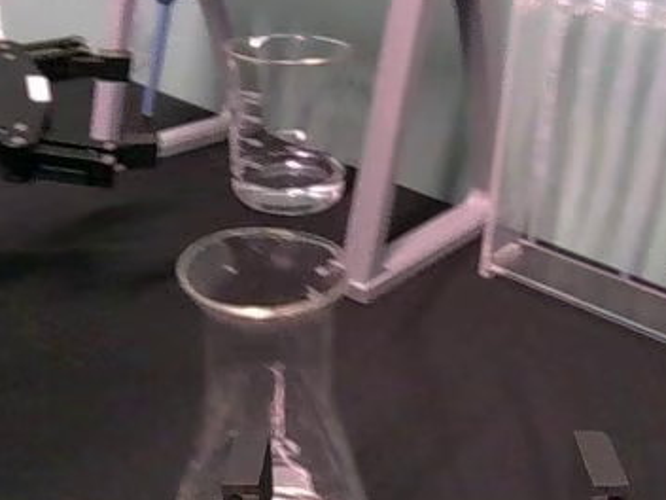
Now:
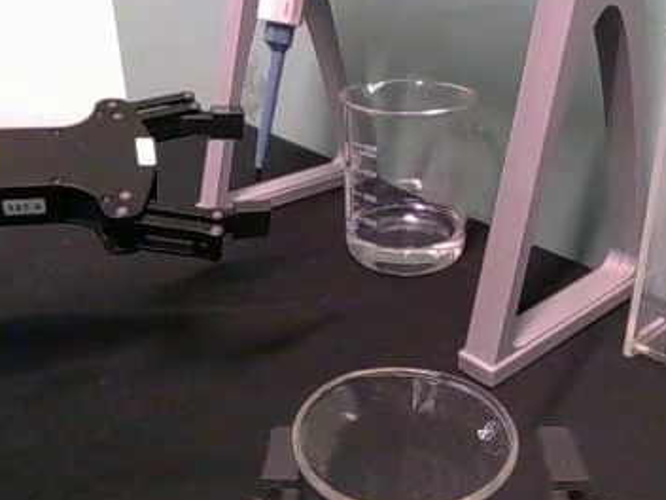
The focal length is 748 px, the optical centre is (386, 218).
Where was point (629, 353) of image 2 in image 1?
[485, 273]
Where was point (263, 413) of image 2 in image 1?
[157, 334]
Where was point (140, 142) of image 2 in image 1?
[33, 80]
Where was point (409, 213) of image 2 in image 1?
[292, 159]
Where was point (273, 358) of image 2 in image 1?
[164, 286]
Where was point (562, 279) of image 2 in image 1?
[429, 214]
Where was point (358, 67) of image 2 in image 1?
[243, 26]
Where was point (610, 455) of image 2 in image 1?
[463, 352]
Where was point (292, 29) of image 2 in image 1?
out of view
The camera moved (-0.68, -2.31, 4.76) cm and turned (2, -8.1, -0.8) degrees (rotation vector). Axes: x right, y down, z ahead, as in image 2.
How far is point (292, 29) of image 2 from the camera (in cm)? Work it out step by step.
In image 1: out of view, so can't triangulate
Depth by eye ≈ 49.1 cm
